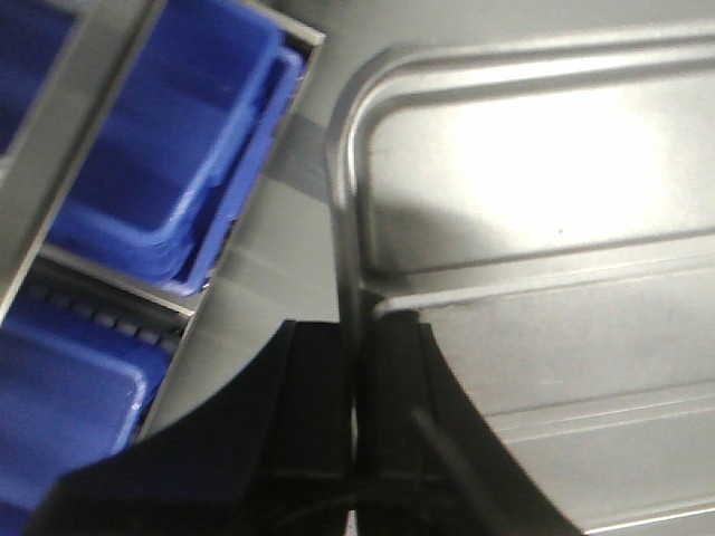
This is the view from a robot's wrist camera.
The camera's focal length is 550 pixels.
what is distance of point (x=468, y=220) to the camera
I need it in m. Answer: 0.129 m.
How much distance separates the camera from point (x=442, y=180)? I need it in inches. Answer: 4.9 in.
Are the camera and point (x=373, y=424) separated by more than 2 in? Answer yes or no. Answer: Yes.
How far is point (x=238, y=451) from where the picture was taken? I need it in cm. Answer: 6.6 cm.
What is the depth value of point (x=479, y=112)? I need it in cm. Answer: 12.1 cm.
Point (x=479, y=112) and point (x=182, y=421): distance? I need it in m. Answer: 0.087 m.
